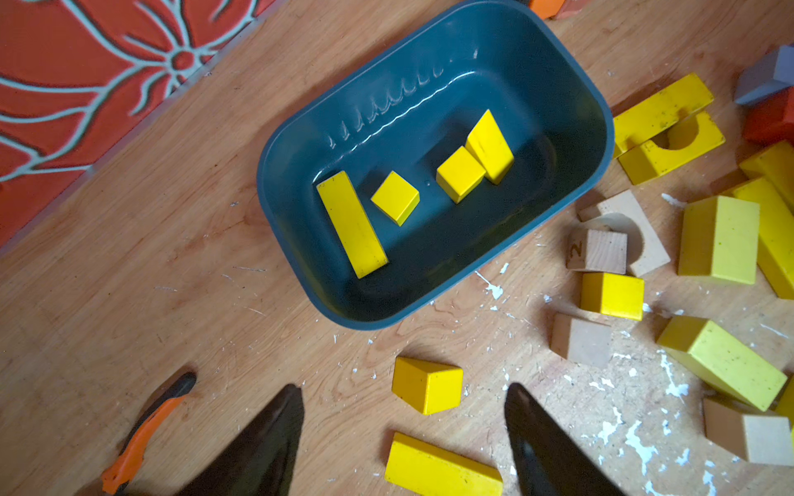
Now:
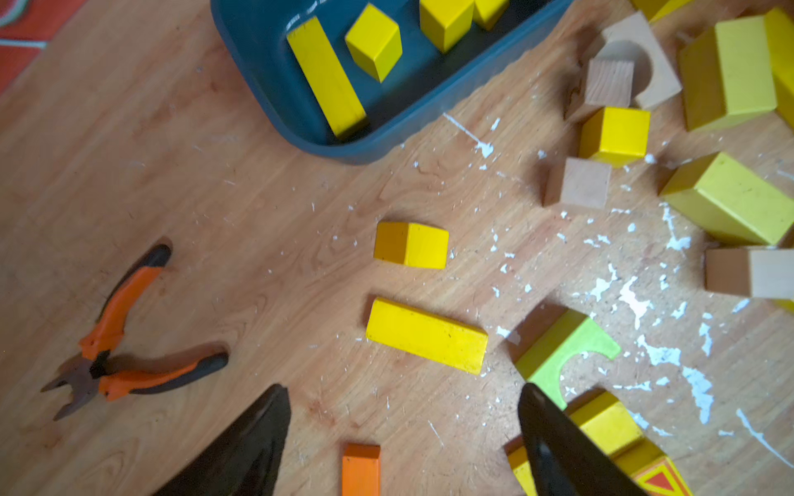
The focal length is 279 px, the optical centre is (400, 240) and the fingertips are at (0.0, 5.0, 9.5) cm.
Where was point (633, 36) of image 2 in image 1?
[625, 211]
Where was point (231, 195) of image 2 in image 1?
[257, 323]
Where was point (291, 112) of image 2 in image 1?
[318, 259]
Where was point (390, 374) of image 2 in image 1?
out of view
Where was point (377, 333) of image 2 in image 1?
[396, 476]
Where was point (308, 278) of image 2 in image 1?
[328, 410]
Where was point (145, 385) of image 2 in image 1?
out of view
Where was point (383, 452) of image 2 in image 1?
out of view
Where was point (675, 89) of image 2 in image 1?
[665, 260]
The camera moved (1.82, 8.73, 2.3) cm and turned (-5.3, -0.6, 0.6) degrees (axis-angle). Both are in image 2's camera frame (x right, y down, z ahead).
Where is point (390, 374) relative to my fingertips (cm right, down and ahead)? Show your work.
Same point in image 1: out of view, so can't triangulate
Depth ≈ 22.6 cm
Right of the camera ≈ -0.8 cm
Down from the camera ≈ 10.2 cm
Offset = (right, down, depth) - fingertips = (-0.8, 10.2, 22.6) - (0.0, 5.0, 9.5) = (-0.8, 5.2, 13.1) cm
Between the fingers? no
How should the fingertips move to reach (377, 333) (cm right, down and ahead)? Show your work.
Same point in image 1: (396, 476)
Lens distortion: small, but non-square pixels can throw off triangulation
Depth ≈ 21.4 cm
Right of the camera ≈ -1.8 cm
Down from the camera ≈ 6.7 cm
Offset = (right, down, depth) - fingertips = (-1.8, 6.7, 21.4) - (0.0, 5.0, 9.5) = (-1.8, 1.7, 11.9) cm
Between the fingers? no
